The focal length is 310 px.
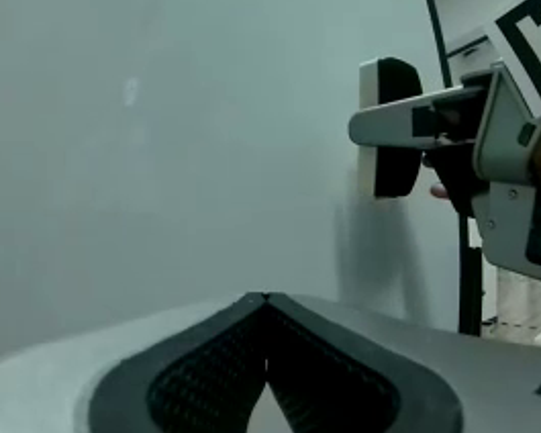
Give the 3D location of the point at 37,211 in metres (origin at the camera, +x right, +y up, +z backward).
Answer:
(-0.135, -0.003, -0.155)

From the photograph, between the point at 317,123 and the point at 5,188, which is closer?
the point at 5,188

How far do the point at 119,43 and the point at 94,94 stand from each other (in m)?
0.04

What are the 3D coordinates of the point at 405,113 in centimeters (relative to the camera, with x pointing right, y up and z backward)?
(8.7, 6.3, -17.9)

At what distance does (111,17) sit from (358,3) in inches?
10.34

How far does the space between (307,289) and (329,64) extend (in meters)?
0.20

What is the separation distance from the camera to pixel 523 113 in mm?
126

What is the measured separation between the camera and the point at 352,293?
262 mm

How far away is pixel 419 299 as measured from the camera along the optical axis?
304 mm

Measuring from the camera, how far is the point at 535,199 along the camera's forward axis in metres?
0.14

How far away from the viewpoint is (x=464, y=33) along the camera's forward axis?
1.66 metres

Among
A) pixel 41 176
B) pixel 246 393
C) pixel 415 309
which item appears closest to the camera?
pixel 246 393

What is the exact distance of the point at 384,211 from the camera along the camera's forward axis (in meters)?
0.28

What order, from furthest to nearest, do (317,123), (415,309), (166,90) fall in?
(415,309) > (317,123) > (166,90)

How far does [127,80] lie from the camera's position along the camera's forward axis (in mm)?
177

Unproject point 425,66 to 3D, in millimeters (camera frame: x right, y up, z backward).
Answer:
(199, 181, -333)

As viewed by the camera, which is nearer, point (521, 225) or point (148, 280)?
point (521, 225)

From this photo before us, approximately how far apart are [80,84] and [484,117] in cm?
24.1

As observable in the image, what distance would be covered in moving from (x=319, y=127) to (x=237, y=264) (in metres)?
0.13

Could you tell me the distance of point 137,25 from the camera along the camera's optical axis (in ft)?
0.58

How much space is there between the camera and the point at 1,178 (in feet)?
0.47

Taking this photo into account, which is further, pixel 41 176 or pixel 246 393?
pixel 41 176

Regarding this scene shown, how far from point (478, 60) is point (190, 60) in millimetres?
2314
